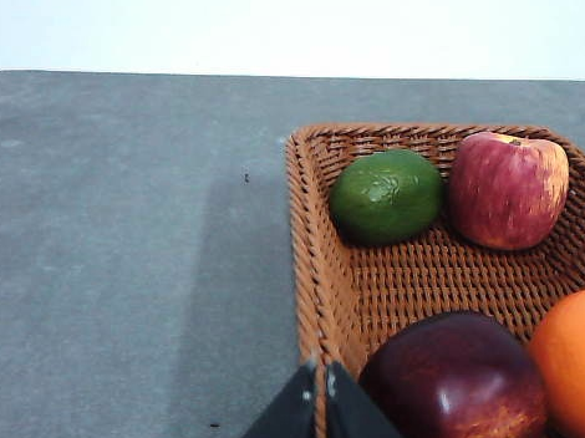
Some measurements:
Q: Measured from the camera, is the point at column 345, row 316 farther than the point at column 300, row 423?
Options: Yes | No
A: Yes
Q: Tell me the distance from the viewpoint to the point at column 182, row 312.
Options: 324 millimeters | 641 millimeters | 163 millimeters | 1271 millimeters
A: 324 millimeters
Q: Tell me how far it is between the point at column 113, row 291 and the point at column 182, row 312.
Options: 47 millimeters | 88 millimeters
A: 47 millimeters
Q: How far into the scene is the point at column 421, row 212, counting from the camera?
Options: 344 millimeters | 198 millimeters | 1041 millimeters | 598 millimeters
A: 344 millimeters
Q: How far into the scene is the point at column 461, row 47, counting from the camera?
Options: 1207 millimeters | 2056 millimeters | 708 millimeters | 416 millimeters
A: 708 millimeters
Q: From the camera's point of view, is the point at column 138, row 276 more than 220 millimeters away?
Options: Yes | No
A: Yes
